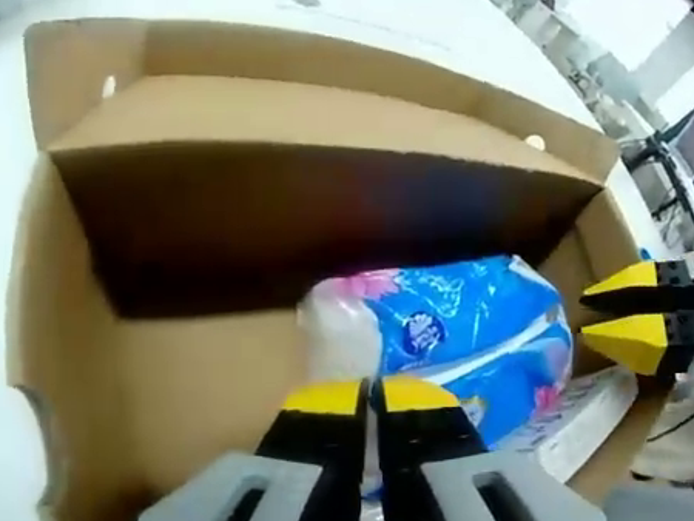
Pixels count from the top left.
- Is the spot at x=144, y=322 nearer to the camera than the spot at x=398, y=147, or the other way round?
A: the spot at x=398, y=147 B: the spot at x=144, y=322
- A
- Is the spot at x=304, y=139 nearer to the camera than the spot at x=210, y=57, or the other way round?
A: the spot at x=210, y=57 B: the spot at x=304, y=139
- B
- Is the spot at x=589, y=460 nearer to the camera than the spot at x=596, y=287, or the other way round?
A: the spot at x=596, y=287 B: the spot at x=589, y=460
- B
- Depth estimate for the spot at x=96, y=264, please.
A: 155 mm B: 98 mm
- B
